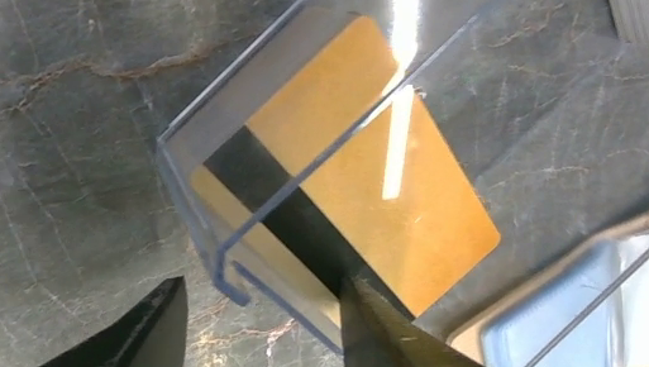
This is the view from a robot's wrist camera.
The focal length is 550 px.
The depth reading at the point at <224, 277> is 0.130 metres.
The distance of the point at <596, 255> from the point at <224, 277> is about 0.177 metres.
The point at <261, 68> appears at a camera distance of 0.137 metres.
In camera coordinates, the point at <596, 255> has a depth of 0.240 metres.
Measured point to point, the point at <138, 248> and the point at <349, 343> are 0.067 metres apart.
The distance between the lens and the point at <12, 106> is 0.122 metres.
